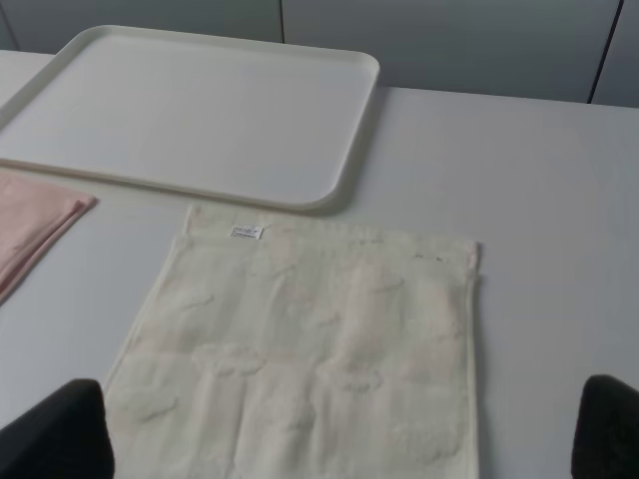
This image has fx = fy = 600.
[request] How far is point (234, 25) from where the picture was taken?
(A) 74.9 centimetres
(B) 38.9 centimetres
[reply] (A) 74.9 centimetres
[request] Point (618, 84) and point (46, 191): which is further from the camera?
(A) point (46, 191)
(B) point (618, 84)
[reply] (B) point (618, 84)
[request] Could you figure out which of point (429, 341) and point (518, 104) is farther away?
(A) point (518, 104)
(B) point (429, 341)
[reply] (A) point (518, 104)
